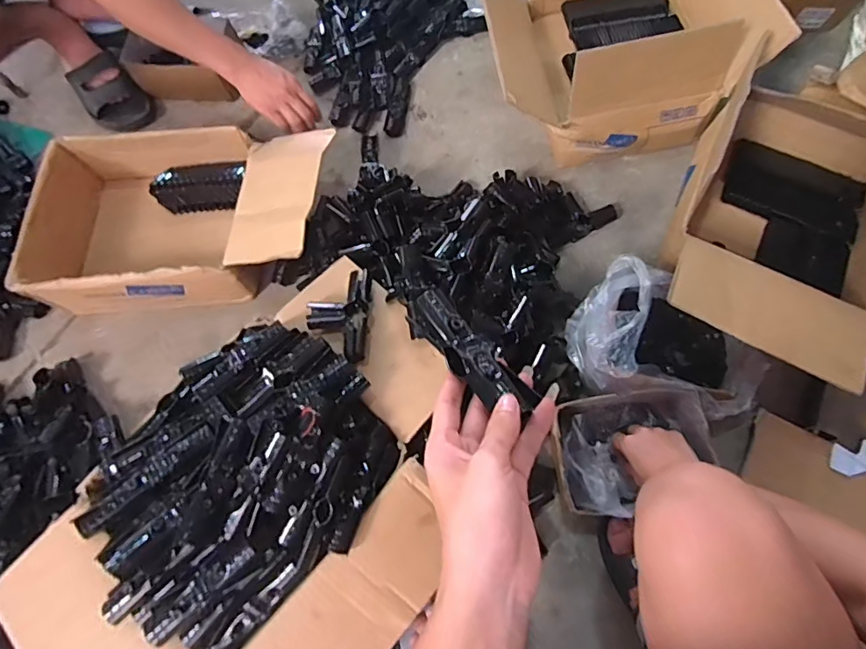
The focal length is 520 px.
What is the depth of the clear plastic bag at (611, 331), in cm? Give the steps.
Edges: (628, 254), (599, 392)
True size ≈ 21.6 cm
Size in pixels = sqrt((628 - 599)^2 + (392 - 254)^2) = 141 px
Depth = focal length * true size / size in pixels = 520 * 21.6 / 141 = 79.7 cm
